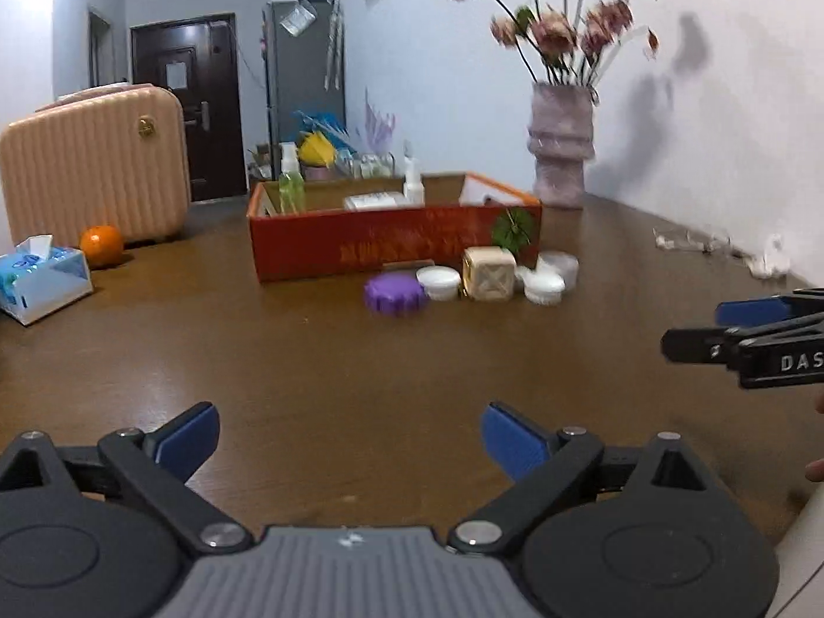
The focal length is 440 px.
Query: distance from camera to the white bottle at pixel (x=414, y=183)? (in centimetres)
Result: 60.7 centimetres
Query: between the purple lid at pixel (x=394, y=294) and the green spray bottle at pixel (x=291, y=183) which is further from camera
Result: The green spray bottle
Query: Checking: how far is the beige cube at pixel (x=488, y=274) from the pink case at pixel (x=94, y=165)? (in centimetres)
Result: 54.9 centimetres
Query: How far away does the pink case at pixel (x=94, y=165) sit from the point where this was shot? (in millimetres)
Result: 538 millimetres
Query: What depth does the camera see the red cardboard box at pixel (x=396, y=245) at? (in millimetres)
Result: 458 millimetres
